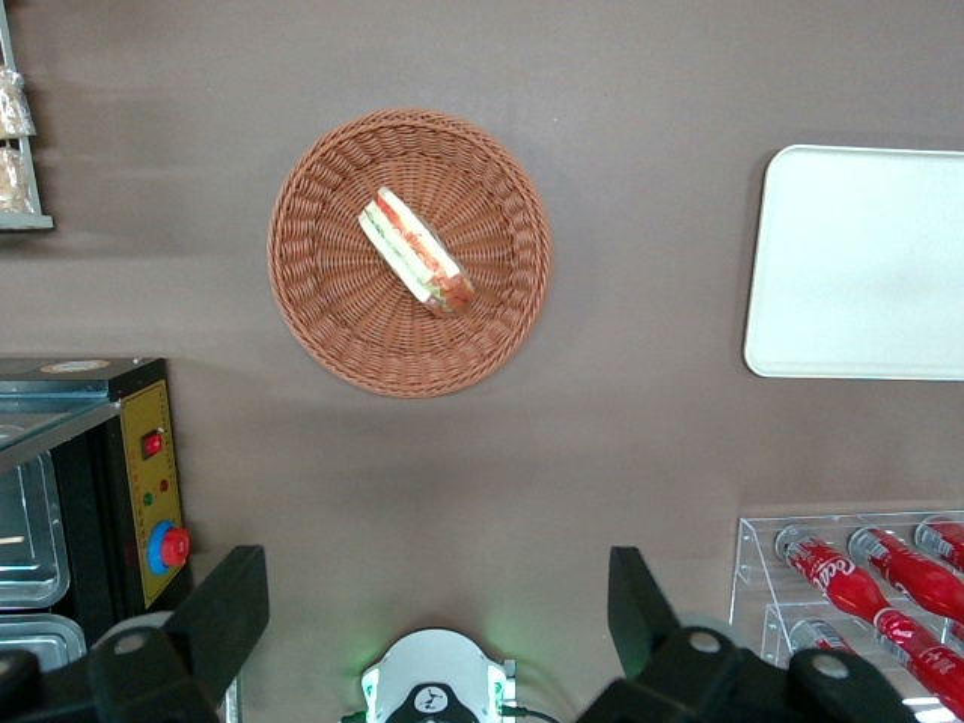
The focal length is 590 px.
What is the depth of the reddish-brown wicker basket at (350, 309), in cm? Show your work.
Physical size ≈ 29.2 cm
Opposite edges: (308, 151), (511, 354)
Size in pixels = sqrt((511 - 308)^2 + (354 - 151)^2) = 287 px
Depth = focal length * physical size / size in pixels = 590 * 29.2 / 287 = 60.0 cm
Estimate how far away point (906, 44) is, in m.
0.638
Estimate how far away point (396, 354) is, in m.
0.664
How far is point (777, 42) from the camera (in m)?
0.631
